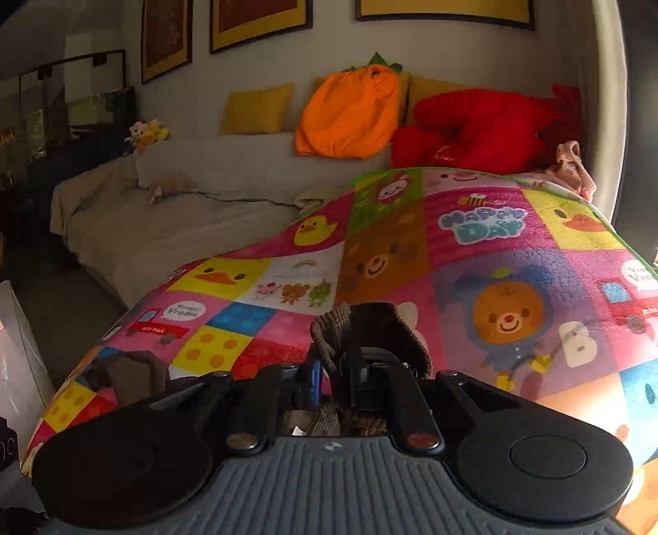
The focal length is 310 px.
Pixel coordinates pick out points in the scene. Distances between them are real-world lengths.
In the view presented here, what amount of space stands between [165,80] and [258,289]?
1.94 metres

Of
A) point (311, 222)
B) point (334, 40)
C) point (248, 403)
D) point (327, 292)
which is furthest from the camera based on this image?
point (334, 40)

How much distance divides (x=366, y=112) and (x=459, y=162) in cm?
44.8

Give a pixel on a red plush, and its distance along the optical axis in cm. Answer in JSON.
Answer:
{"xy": [473, 128], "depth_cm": 64.9}

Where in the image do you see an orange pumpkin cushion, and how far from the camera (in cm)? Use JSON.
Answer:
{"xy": [350, 115], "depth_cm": 94.9}

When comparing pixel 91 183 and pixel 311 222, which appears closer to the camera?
pixel 311 222

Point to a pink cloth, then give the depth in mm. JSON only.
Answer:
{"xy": [572, 165], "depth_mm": 466}

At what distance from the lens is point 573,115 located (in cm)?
49.3

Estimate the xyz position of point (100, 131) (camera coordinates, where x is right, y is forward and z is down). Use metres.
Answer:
(-1.712, 1.580, -1.082)

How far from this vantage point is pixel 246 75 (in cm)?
127.7

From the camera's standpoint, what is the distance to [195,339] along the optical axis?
1.446ft

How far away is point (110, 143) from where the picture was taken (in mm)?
1646

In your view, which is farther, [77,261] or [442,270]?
[77,261]

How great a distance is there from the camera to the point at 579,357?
0.22 meters

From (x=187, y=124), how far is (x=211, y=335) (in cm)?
173.9

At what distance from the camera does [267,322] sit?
0.51m

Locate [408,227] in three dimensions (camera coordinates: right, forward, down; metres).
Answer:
(0.126, 0.502, -0.085)

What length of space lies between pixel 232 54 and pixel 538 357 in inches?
69.80

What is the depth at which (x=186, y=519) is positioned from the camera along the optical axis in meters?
0.03

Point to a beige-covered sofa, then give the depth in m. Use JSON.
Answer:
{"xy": [185, 222], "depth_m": 1.065}

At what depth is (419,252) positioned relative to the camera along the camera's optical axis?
0.45 metres

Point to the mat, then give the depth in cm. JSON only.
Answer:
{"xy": [473, 255], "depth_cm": 37.8}
